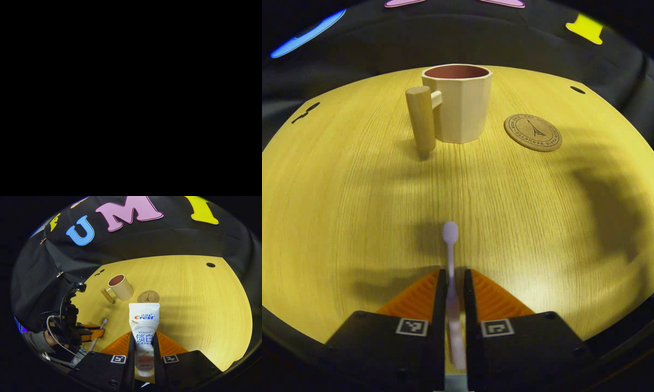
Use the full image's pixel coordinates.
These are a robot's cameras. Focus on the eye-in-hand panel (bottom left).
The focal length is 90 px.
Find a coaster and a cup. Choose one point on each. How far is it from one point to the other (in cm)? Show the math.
Coaster: pixel (148, 297), depth ≈ 35.4 cm
Cup: pixel (120, 287), depth ≈ 33.9 cm
Difference in the image plane ≈ 11.6 cm
Depth difference = 35.4 - 33.9 = 1.5 cm
Straight-line distance = sqrt(difference in the image plane^2 + depth difference^2) = sqrt(11.6^2 + 1.5^2) = 11.7 cm
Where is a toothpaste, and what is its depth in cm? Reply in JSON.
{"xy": [143, 325], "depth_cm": 13.0}
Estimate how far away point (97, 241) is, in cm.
52.6
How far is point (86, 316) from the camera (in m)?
0.402
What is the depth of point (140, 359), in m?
0.091
